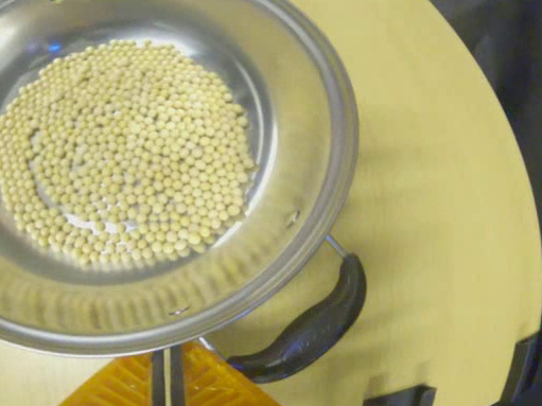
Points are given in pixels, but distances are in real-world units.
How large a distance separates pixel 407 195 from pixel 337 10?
23.6 cm

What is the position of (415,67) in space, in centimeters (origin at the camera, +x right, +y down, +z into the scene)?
(15.9, -15.1, 30.4)

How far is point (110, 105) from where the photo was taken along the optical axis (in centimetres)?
16.7

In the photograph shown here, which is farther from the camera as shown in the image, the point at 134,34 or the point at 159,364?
the point at 134,34

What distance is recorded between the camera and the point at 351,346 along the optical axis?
197 millimetres

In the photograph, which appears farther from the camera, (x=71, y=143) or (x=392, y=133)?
(x=392, y=133)

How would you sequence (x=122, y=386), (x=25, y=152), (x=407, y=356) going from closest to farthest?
(x=122, y=386) < (x=25, y=152) < (x=407, y=356)

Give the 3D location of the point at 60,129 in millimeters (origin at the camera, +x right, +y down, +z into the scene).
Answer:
(-112, -47, 157)

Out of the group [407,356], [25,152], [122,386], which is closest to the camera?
[122,386]

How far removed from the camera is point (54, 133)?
15.5cm

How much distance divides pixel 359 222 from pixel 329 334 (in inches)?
3.57

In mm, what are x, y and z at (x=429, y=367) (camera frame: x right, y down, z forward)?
(126, 129, 203)

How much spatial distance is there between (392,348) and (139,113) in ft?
0.759

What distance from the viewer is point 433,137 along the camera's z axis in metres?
0.272

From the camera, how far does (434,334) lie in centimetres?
21.3

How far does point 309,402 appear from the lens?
0.588 feet

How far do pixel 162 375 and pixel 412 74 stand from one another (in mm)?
340

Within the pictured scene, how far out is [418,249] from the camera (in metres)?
0.230

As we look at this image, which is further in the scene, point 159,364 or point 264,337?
point 264,337

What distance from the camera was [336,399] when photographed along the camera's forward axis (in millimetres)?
184

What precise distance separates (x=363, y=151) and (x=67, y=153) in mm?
201

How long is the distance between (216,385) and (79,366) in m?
0.117

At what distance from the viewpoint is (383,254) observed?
222mm
